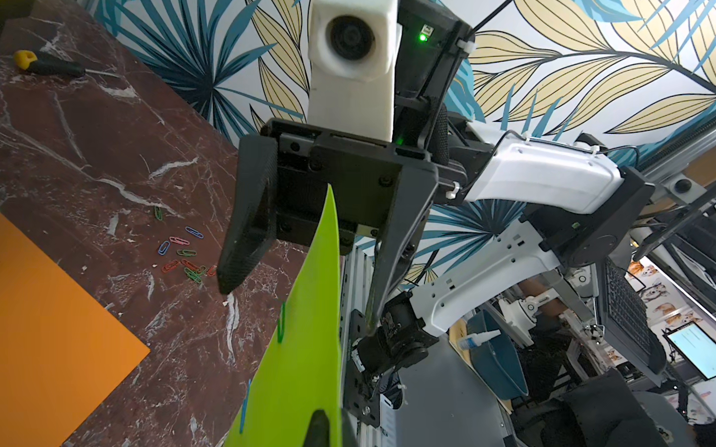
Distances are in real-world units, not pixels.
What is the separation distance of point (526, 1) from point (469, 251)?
19.26 inches

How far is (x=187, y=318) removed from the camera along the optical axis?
1.284 ft

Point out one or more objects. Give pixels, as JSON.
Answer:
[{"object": "green paperclip", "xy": [281, 323]}]

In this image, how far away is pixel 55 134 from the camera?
0.398 meters

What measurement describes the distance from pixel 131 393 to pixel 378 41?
354 mm

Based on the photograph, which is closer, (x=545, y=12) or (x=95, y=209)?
(x=95, y=209)

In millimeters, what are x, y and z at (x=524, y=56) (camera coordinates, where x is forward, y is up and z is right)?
(654, 286, 300)

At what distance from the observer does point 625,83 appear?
672 mm

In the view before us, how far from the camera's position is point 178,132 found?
591 mm

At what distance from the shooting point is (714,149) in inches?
28.07

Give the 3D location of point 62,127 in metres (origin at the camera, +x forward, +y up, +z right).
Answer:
(0.411, 0.118, -0.388)

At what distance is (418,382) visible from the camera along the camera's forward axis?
2.272 ft

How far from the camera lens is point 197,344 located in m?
0.382

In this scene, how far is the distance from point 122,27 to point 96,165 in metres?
0.400

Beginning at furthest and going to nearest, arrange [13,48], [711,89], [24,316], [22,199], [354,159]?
1. [711,89]
2. [13,48]
3. [22,199]
4. [24,316]
5. [354,159]

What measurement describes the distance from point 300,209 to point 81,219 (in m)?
0.318

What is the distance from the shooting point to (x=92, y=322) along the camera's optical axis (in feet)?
1.012

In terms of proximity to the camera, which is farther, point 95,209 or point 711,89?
point 711,89
